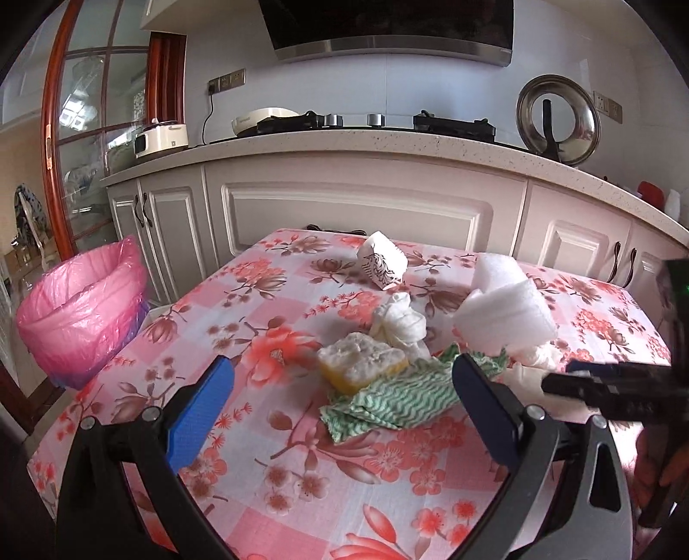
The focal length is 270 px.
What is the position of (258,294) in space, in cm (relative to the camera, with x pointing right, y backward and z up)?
(-11.0, -33.1, -1.4)

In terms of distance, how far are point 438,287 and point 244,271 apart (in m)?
0.282

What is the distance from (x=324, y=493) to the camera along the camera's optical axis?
0.130m

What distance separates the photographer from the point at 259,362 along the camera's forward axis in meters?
0.231

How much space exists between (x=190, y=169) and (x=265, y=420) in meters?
0.683

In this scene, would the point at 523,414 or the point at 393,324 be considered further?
the point at 393,324

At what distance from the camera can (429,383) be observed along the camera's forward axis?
0.548ft

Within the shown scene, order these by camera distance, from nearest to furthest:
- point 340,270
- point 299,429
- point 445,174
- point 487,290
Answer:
point 299,429, point 487,290, point 340,270, point 445,174

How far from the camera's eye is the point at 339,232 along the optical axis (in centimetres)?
53.4

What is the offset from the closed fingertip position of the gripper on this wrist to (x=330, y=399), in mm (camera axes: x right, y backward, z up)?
(-11, -66, -57)

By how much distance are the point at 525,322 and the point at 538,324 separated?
0.041 ft

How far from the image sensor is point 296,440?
16.5cm

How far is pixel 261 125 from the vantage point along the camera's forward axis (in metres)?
0.675

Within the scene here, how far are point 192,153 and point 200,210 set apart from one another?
171 millimetres

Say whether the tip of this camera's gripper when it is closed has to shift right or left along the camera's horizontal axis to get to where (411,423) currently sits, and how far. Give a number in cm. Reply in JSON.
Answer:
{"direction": "right", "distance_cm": 4.8}

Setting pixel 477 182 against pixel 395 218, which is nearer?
pixel 477 182

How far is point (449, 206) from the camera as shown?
0.448 metres

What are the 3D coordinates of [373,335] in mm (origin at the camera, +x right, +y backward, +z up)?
(26, -229, -46)

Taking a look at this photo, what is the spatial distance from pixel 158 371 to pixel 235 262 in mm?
235

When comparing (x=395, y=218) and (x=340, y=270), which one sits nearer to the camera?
(x=340, y=270)

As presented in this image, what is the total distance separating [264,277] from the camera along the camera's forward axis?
368 millimetres

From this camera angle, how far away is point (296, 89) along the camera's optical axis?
0.902 metres

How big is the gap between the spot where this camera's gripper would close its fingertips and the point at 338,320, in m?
0.156

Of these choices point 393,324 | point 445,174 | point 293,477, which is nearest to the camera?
point 293,477

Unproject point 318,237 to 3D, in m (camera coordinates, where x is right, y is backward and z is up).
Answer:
(-0.047, -0.499, 0.087)

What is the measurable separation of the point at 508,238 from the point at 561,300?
0.169 metres

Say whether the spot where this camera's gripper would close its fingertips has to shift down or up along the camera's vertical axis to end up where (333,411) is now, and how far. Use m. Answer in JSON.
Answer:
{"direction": "down", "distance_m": 0.060}
